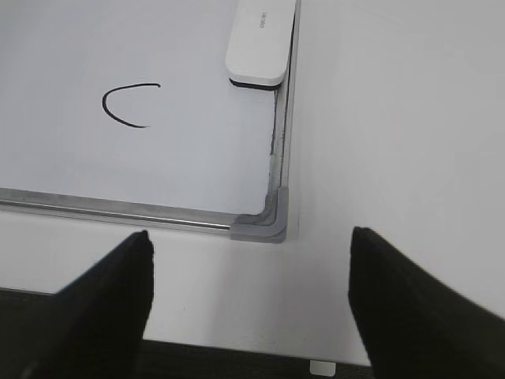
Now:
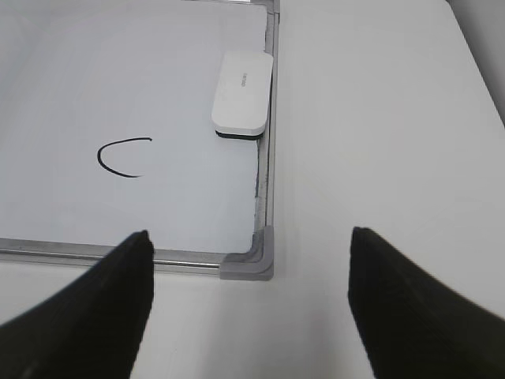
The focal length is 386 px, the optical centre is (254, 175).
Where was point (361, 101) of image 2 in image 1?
[393, 48]
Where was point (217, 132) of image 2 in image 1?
[231, 80]
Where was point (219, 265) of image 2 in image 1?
[230, 227]
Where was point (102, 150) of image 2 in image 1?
[107, 96]
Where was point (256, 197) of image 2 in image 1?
[271, 154]
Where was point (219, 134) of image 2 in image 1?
[234, 83]
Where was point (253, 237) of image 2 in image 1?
[266, 198]
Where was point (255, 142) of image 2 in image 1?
[272, 93]
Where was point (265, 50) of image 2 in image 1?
out of view
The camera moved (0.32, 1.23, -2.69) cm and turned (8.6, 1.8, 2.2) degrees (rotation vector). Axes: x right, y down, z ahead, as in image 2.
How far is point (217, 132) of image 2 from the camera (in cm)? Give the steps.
In image 1: (231, 80)
Lens distortion: small
Without the rotation = (231, 80) rotated by (-8.6, -1.8, -2.2) degrees = (217, 141)
Shift in y = 141 − 132 = 9 px, too small to triangulate
Depth by eye ≈ 42.1 cm
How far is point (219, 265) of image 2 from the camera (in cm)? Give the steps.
In image 1: (230, 227)
Lens distortion: small
Without the rotation = (230, 227) rotated by (-8.6, -1.8, -2.2) degrees = (220, 289)
Shift in y = 289 − 265 = 24 px
Pixels from centre = 289 − 175 = 114 px
Depth = (focal length × move down − pixels from centre × move ahead) ÷ shift = (386 × 1.23 − 114 × (-2.69)) ÷ 24 = (474.78 − (-306.66)) ÷ 24 = 781.44 ÷ 24 = 32.6 cm
